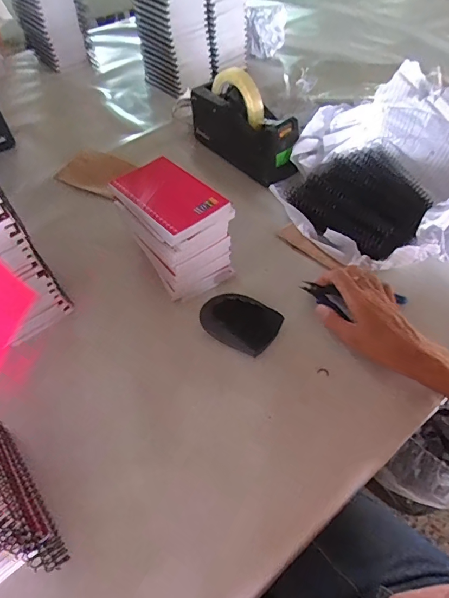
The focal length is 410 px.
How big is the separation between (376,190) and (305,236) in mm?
117

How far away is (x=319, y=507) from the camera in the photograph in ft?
1.230

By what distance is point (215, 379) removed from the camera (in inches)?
17.38

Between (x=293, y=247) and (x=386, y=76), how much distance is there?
1.766 ft

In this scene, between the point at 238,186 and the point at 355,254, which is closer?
the point at 355,254

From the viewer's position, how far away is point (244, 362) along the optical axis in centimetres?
44.4

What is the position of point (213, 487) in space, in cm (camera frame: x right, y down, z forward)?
(-1.0, 17.7, 38.2)

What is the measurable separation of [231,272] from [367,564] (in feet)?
1.250

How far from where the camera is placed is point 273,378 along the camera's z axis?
434mm

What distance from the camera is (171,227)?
1.418 ft

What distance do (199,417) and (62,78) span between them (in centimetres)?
83.7

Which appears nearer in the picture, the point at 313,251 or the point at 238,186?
the point at 313,251

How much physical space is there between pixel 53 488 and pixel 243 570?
0.617 ft

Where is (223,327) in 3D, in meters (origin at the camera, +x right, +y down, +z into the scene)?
(-0.001, 0.032, 0.451)

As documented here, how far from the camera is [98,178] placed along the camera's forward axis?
2.185ft

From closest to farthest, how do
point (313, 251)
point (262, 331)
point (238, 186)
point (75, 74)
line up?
point (262, 331) → point (313, 251) → point (238, 186) → point (75, 74)

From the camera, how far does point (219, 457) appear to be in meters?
0.396

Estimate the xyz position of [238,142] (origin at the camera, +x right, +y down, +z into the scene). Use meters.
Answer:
(0.022, -0.242, 0.626)

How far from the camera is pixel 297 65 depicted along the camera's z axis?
838 millimetres

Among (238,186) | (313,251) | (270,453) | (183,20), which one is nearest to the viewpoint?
(270,453)

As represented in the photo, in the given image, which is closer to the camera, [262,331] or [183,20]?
[262,331]

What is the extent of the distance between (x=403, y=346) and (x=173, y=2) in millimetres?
670

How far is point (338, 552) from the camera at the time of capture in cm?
49.6
